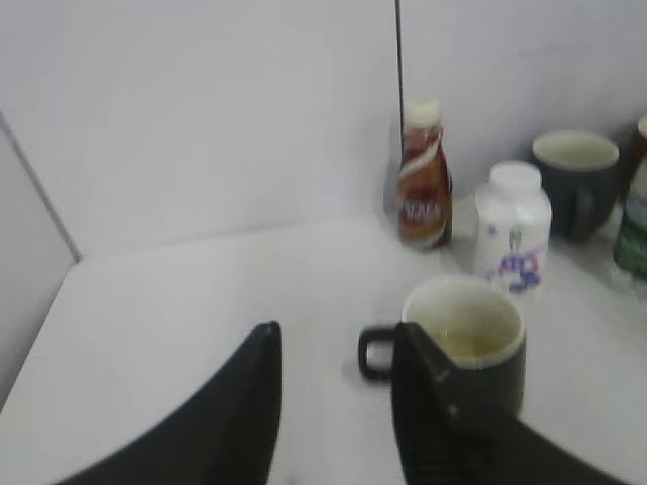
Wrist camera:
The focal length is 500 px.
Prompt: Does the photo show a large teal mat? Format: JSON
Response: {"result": false}

